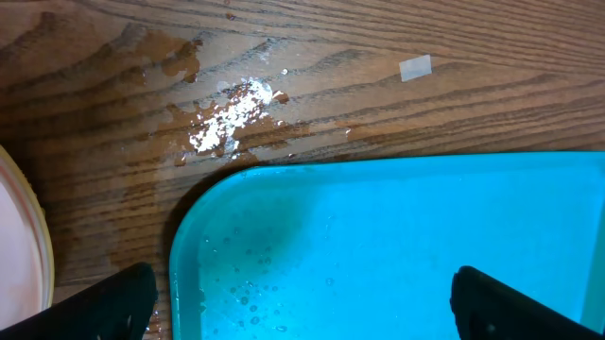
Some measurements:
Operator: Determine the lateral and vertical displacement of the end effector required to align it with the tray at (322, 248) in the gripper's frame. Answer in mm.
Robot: 13 millimeters to the right; 58 millimeters down.
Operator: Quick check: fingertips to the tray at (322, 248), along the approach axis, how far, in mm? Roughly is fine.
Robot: About 82 millimeters.
